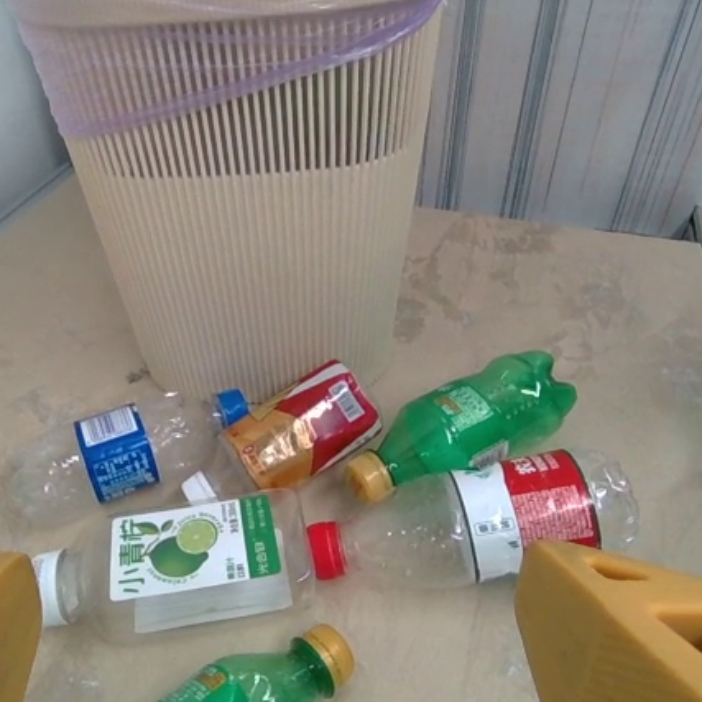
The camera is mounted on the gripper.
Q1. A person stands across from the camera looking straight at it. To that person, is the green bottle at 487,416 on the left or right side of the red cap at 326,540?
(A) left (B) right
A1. (A)

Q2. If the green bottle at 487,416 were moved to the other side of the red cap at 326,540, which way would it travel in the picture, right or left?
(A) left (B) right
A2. (A)

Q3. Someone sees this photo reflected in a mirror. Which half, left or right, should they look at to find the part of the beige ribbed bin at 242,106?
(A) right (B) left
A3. (A)

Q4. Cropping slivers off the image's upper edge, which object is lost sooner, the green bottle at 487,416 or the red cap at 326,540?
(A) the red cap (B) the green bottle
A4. (B)

